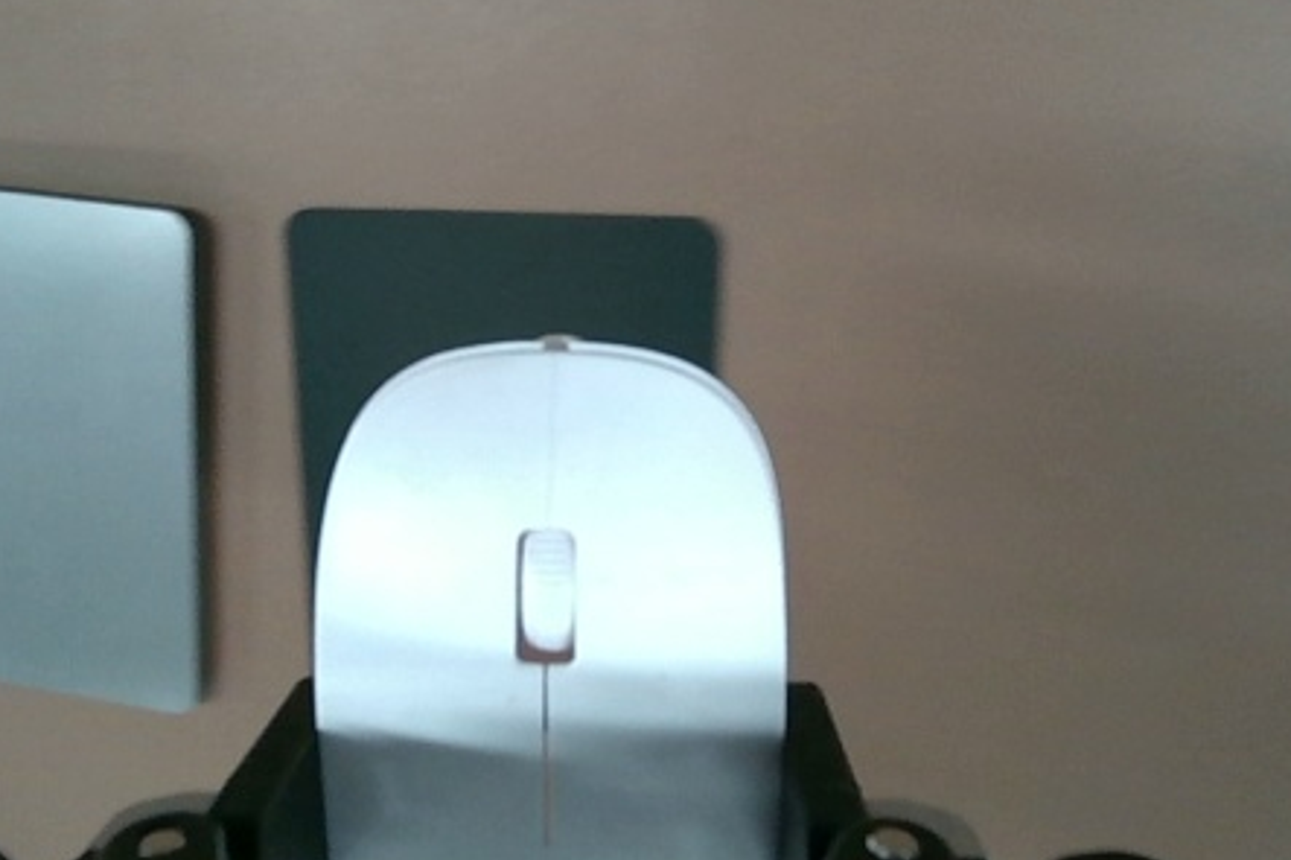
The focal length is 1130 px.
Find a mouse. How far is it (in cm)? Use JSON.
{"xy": [549, 564], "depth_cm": 12.8}
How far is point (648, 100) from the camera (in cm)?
39.1
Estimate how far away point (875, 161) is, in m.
0.385
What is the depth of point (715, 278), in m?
0.402
